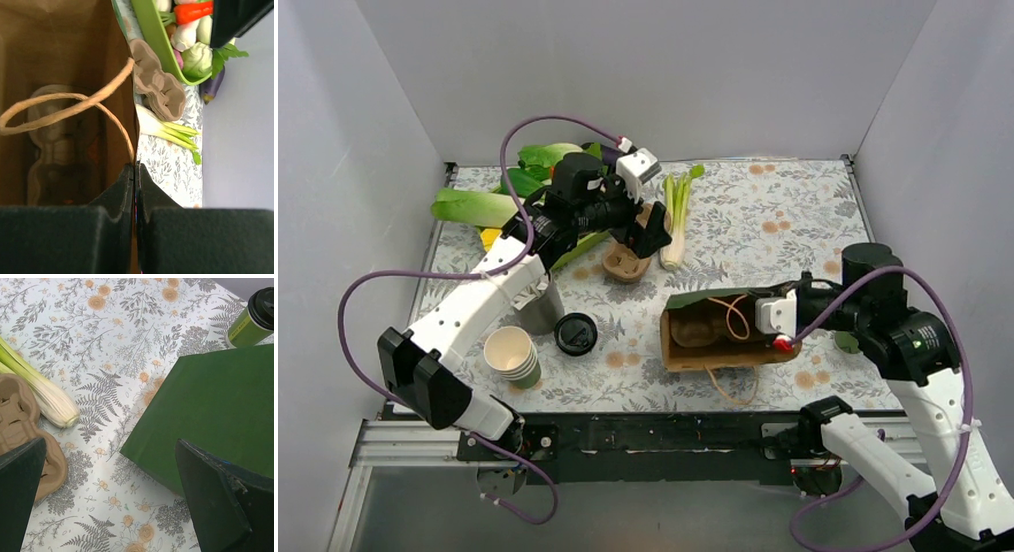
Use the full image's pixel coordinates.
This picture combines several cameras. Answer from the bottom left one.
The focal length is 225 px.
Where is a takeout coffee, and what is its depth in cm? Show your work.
Pixel: (262, 315)
Opposite edges: (248, 300), (268, 335)
Span in pixels = √((268 − 248)² + (335 − 300)²) = 40 px
Physical span ≈ 8.0 cm
Distance from the camera = focal length × physical span / span in pixels = 225 × 8.0 / 40 = 45.0 cm
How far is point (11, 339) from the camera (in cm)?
46.9
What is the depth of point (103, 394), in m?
0.46
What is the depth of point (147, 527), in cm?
40.4
